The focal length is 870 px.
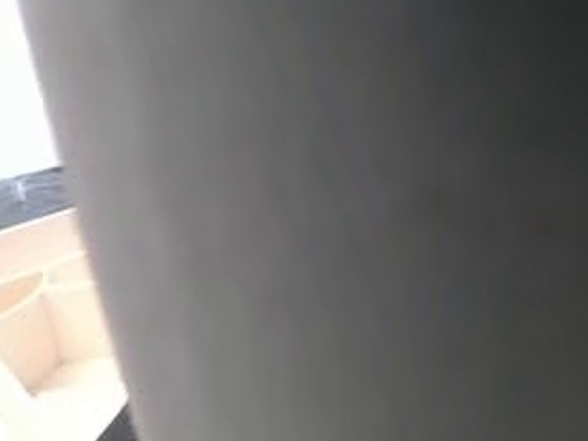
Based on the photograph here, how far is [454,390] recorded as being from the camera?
0.05 m

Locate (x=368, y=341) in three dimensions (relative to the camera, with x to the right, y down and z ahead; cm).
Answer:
(0.4, 0.7, 5.1)

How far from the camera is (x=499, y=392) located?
0.163 feet

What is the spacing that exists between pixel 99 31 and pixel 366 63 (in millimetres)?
16

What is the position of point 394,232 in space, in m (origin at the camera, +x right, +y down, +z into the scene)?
(0.006, 0.001, 0.047)

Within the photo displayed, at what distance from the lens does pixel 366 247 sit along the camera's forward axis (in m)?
0.05

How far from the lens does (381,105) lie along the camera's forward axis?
0.04 m

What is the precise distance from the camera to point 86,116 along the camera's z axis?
5.4 centimetres

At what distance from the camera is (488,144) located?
4.4 cm

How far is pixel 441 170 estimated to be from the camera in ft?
0.15

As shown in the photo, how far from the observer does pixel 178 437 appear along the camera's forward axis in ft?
0.20

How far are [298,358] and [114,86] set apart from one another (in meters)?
0.02

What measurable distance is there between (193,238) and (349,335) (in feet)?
0.04

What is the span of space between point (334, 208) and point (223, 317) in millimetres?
11

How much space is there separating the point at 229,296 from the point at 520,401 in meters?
0.02

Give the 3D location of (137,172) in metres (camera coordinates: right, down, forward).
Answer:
(-0.009, -0.003, 0.053)

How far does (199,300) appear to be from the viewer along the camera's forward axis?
0.179 feet
